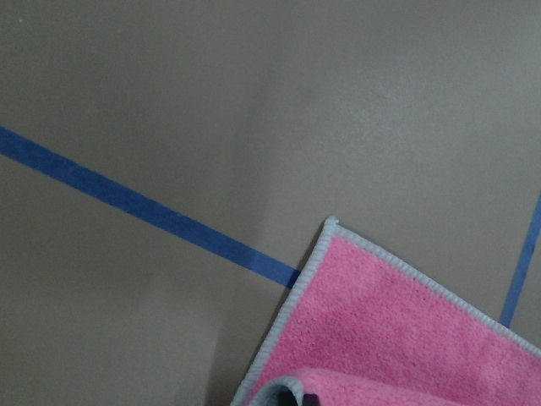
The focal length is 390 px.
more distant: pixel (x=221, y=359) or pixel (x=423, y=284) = pixel (x=423, y=284)
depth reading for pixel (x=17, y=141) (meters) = 0.164
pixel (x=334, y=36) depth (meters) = 0.212
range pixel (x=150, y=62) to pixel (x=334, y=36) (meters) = 0.098
